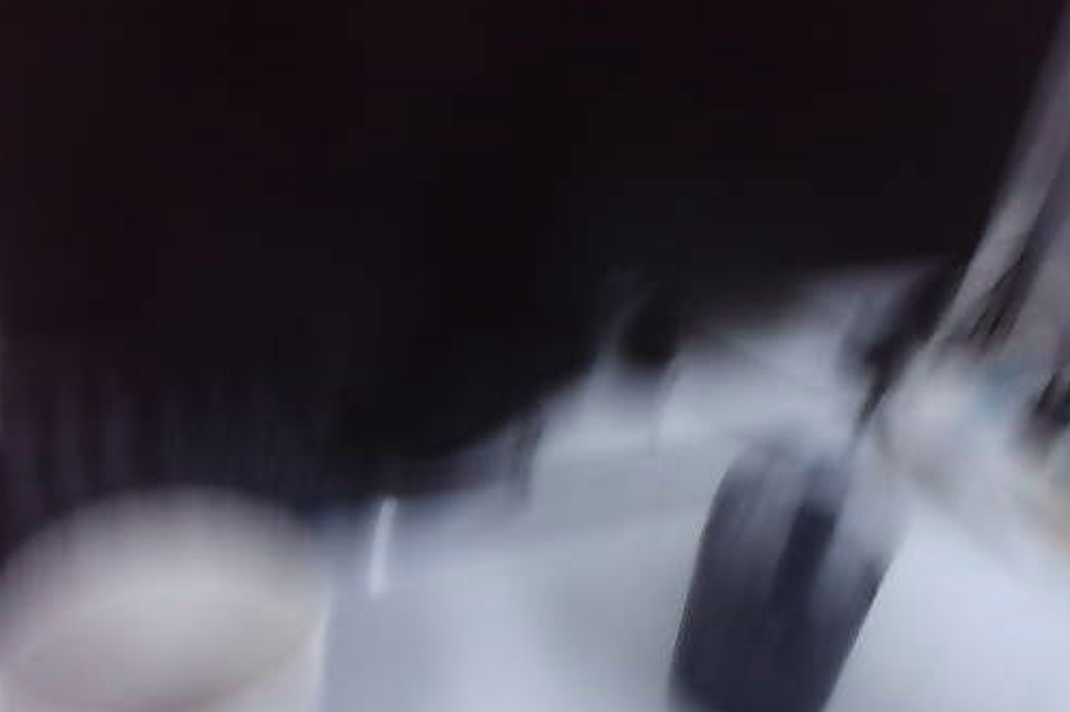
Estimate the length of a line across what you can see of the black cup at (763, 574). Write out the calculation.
Actual size: about 7.0 cm
Edges: (698, 554), (871, 608)
Size in pixels = sqrt((871 - 698)^2 + (608 - 554)^2) = 181 px
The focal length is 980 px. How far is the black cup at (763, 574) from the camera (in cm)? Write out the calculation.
Depth = focal length * actual size / size in pixels = 980 * 7.0 / 181 = 37.9 cm
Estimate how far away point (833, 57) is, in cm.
47.5
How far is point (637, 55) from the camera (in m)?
0.42
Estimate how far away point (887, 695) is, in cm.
46.2
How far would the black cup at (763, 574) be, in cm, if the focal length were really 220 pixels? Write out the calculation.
Depth = focal length * actual size / size in pixels = 220 * 7.0 / 181 = 8.5 cm
